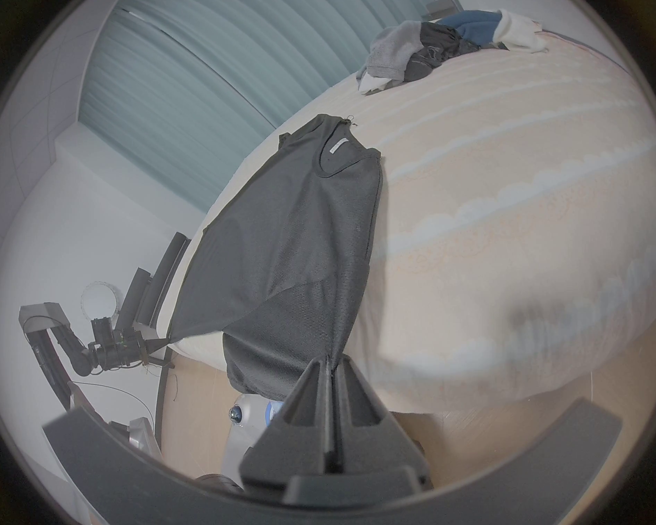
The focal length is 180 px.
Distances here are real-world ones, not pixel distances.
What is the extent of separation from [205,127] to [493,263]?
2.113 meters

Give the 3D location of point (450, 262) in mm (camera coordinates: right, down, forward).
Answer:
(67, 0, 88)

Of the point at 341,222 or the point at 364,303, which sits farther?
the point at 341,222

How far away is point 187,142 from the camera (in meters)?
1.334

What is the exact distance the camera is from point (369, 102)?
11.31 inches

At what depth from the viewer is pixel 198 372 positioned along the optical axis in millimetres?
1055

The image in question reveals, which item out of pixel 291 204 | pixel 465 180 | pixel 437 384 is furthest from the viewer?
pixel 291 204

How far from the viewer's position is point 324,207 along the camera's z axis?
0.550ft

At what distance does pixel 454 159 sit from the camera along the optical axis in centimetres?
11.5

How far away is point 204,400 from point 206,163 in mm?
2163

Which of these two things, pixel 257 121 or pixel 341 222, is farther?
pixel 257 121

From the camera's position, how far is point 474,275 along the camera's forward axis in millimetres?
77

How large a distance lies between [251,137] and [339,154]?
170.2cm

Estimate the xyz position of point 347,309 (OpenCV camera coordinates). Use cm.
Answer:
(1.1, 2.7, 10.0)

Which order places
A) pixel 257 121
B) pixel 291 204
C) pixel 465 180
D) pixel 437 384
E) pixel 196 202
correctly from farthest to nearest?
1. pixel 196 202
2. pixel 257 121
3. pixel 291 204
4. pixel 465 180
5. pixel 437 384

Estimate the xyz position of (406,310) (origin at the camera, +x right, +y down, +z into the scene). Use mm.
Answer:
(43, 26, 92)

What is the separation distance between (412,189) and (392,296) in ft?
0.283

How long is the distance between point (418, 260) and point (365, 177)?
9.4cm

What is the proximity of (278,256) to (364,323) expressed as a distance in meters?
0.112

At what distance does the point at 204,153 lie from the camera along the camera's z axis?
1.468 metres

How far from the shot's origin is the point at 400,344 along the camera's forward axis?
0.086m

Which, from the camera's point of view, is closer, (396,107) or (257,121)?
(396,107)

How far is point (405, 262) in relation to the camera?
0.105 meters
